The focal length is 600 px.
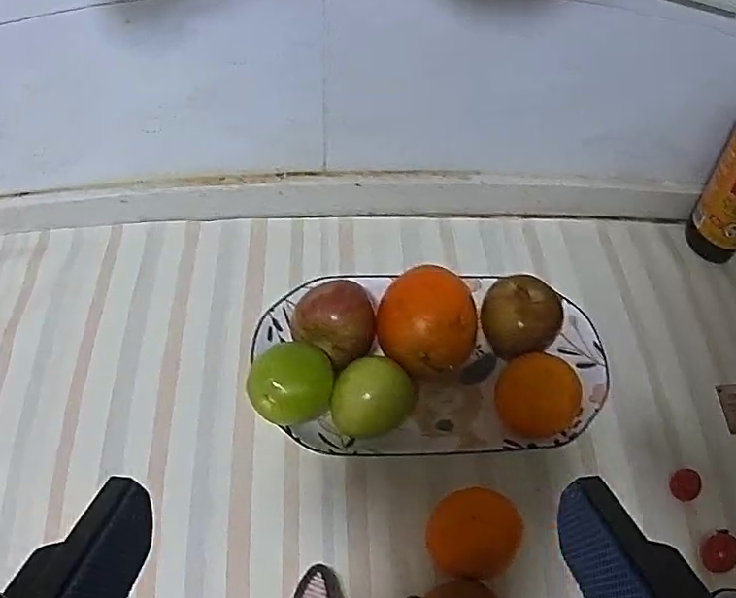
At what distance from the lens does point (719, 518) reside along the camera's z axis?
38.4 centimetres

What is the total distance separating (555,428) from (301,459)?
18.0 centimetres

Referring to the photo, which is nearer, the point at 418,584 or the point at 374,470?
the point at 418,584

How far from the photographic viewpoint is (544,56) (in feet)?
1.448

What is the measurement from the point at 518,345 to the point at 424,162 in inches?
7.80

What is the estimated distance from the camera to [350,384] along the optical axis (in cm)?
38.9

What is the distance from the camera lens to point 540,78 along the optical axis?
459 mm

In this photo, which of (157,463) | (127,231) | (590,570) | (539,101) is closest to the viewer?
(590,570)

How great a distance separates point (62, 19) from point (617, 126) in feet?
1.572

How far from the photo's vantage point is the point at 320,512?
1.270ft

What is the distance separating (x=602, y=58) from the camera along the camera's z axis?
1.446 ft

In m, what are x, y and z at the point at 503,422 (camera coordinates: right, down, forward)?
(0.100, 0.090, 0.422)

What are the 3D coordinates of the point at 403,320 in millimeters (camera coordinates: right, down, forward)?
(24, 15, 403)

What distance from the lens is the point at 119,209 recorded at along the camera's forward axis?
0.525 metres

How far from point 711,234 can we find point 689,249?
1.35 inches

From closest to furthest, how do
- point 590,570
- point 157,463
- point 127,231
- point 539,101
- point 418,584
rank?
point 590,570 → point 418,584 → point 157,463 → point 539,101 → point 127,231

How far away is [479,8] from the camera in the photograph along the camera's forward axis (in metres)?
0.405

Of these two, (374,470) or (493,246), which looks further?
(493,246)

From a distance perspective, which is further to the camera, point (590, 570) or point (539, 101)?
point (539, 101)

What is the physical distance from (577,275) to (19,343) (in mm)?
505

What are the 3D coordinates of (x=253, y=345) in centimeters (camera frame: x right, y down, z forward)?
(-8.4, 3.4, 43.5)

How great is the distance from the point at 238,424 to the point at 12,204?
1.069 feet

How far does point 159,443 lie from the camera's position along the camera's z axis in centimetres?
41.0
